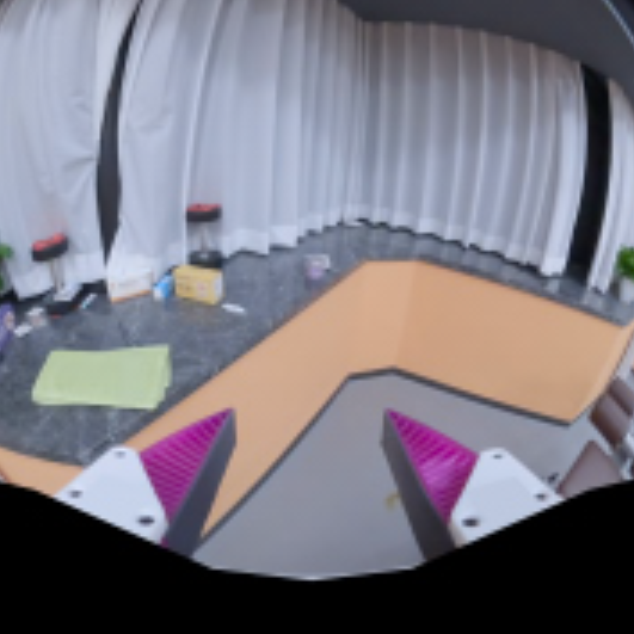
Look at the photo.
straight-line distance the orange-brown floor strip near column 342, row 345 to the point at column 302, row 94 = 1.29 m
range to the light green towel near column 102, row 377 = 0.62 m
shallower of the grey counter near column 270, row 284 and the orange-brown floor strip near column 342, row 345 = the grey counter
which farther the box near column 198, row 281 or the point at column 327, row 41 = the point at column 327, row 41
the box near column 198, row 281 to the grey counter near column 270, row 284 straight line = 0.29 m
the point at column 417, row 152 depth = 1.76 m
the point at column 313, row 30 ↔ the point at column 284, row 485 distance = 2.22 m
